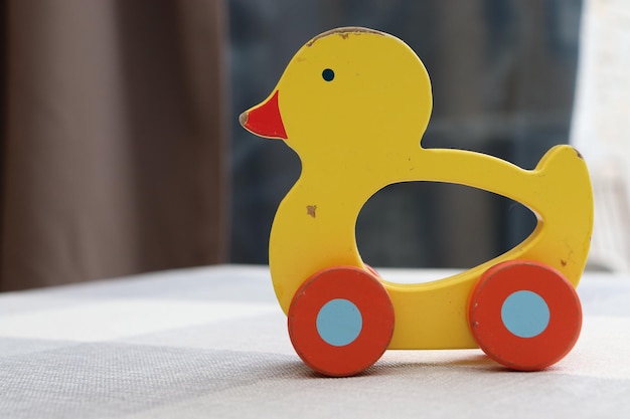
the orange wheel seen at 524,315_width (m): 0.038
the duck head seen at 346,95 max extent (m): 0.065
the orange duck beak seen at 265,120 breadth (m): 0.016
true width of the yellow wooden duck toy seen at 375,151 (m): 0.113
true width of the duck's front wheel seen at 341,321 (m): 0.037
